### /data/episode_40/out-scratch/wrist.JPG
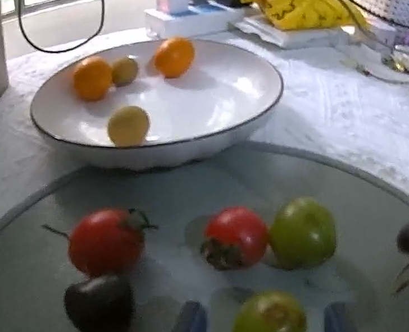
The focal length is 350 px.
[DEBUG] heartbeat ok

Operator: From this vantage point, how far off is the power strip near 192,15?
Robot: 38.3 cm
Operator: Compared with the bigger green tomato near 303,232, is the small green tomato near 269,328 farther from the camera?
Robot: no
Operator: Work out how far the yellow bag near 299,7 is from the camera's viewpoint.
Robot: 34.6 cm
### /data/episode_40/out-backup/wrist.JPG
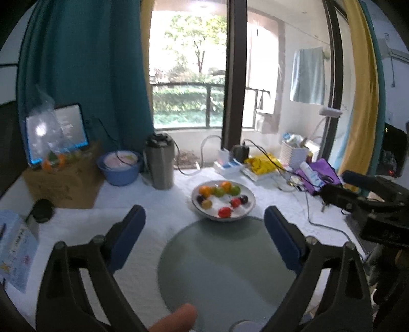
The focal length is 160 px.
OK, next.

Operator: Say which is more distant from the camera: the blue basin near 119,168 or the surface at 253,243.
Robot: the blue basin near 119,168
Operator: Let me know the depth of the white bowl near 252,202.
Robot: 41.2 cm
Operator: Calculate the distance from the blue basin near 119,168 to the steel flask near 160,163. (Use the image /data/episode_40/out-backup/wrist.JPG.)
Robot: 13.4 cm
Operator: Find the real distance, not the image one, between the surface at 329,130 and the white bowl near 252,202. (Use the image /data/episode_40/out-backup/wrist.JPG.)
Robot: 95.7 cm
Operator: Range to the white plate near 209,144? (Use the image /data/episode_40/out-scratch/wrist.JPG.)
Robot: 18.1 cm
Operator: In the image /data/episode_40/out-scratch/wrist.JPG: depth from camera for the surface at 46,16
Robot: 156.6 cm
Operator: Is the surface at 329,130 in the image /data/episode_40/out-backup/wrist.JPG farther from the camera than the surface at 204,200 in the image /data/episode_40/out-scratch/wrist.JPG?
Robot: yes
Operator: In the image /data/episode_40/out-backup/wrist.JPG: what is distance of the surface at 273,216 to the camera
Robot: 9.7 cm
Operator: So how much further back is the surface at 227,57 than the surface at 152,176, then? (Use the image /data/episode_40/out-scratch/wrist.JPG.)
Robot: 8.8 cm
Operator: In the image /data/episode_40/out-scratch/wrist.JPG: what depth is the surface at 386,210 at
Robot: 18.0 cm
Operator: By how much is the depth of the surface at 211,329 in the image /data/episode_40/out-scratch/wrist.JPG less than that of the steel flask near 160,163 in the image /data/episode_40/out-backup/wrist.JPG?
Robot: 31.7 cm
